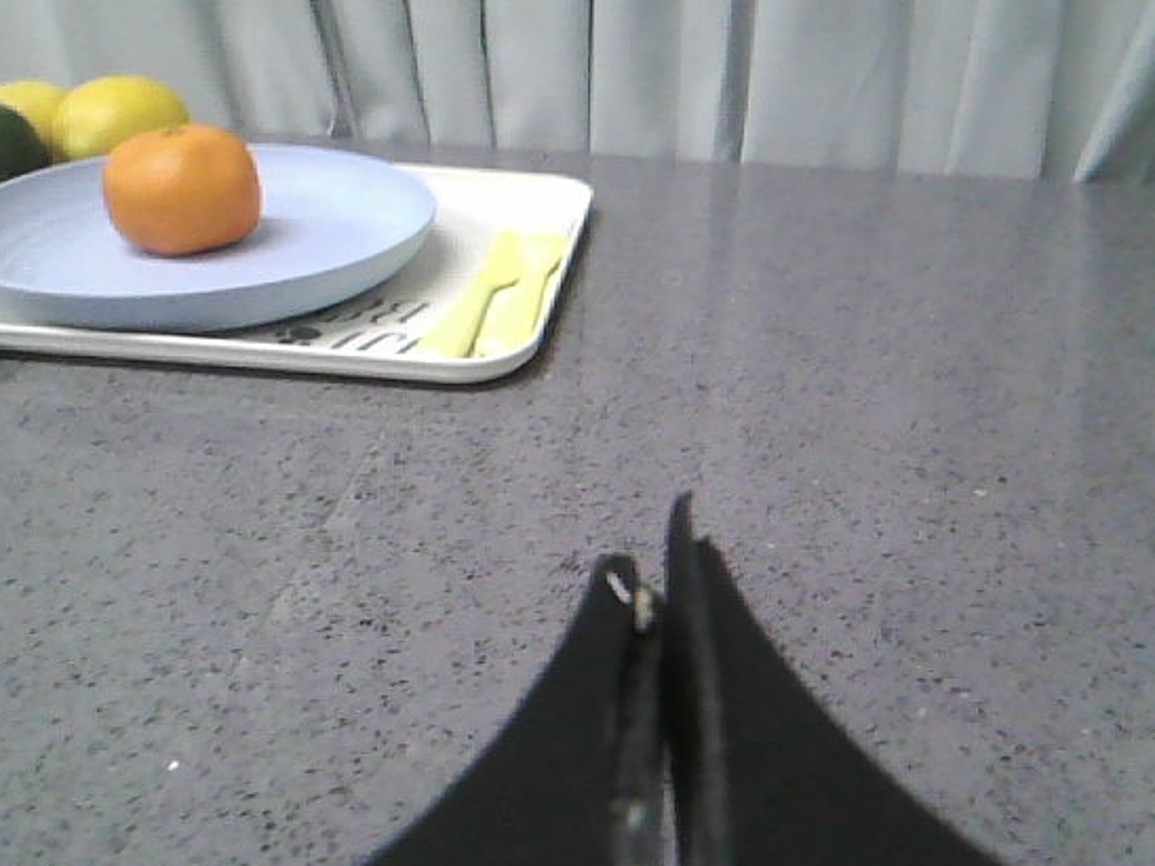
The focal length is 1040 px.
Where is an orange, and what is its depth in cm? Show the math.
Position in the image: (180, 186)
Opposite edges: (170, 129), (193, 251)
Span in the image = sqrt((193 - 170)^2 + (251 - 129)^2) = 124 px
Actual span: about 6.1 cm
Distance from the camera = focal length * actual span / span in the image = 1040 * 6.1 / 124 = 51.2 cm
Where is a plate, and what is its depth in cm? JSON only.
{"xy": [344, 222], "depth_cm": 58.1}
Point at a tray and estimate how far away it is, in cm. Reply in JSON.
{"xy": [363, 338], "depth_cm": 46.7}
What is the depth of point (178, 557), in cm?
32.7
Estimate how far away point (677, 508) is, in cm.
34.2
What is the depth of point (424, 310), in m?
0.50
